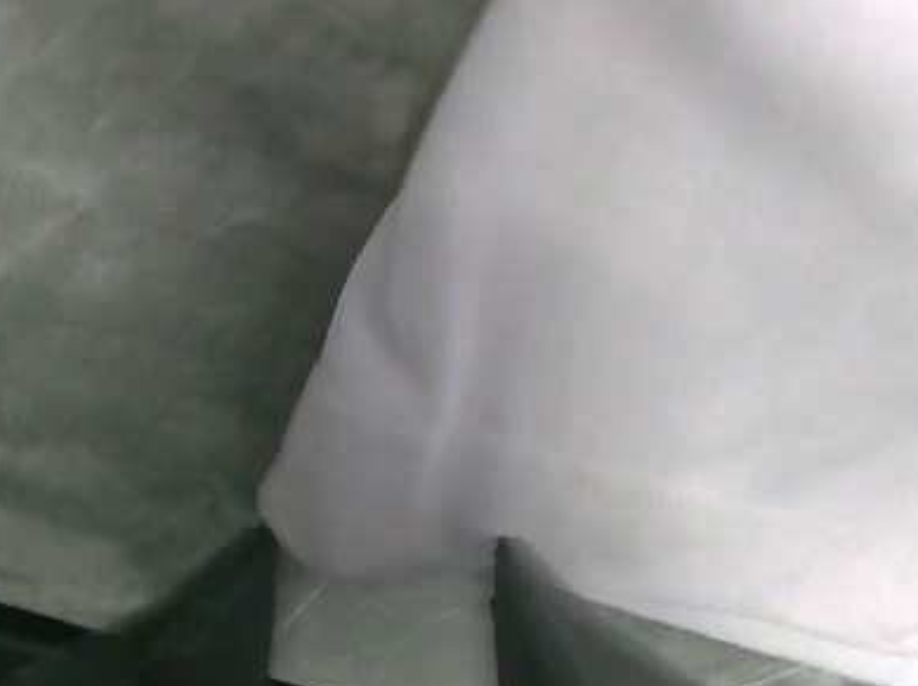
Quick check: fingertips to the white cloth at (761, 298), along the approach axis, how far in centimeters? Tell me briefly.
Answer: That'd be 2.7cm.
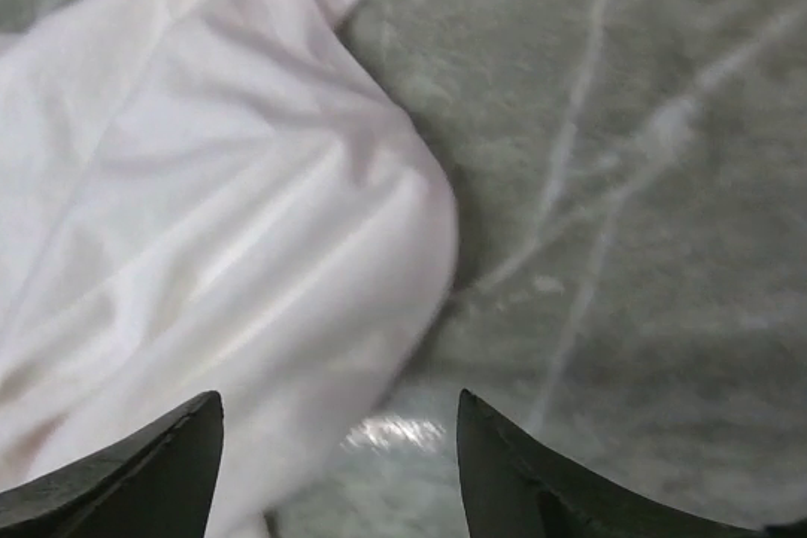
Quick check: fingertips to the white cloth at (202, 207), along the approach axis, how far in centimeters? Tell me briefly.
Answer: That'd be 6.0cm.
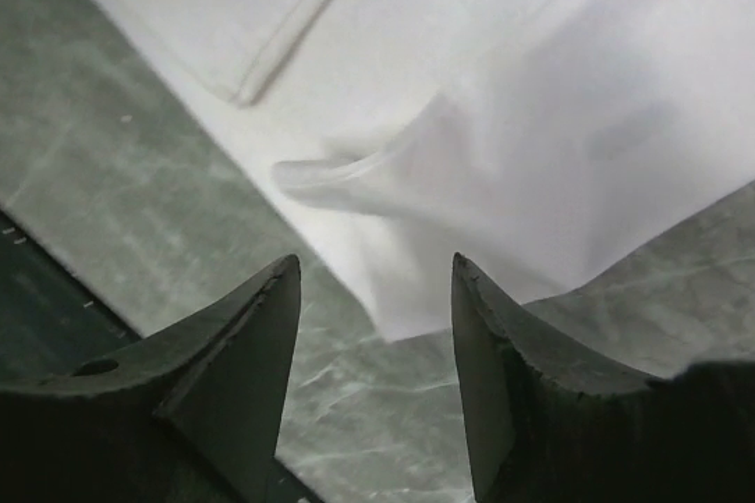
Quick check: fingertips to the white cloth at (563, 59), along the approach axis, how far in centimeters? Tell me briefly.
Answer: That'd be 5.7cm.
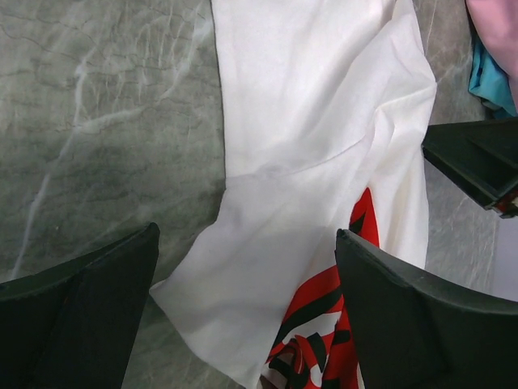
Quick check: fingertips to the cloth at (328, 83), along the approach axis, how far in centimeters? Tell me briefly.
Answer: That'd be 10.9cm.
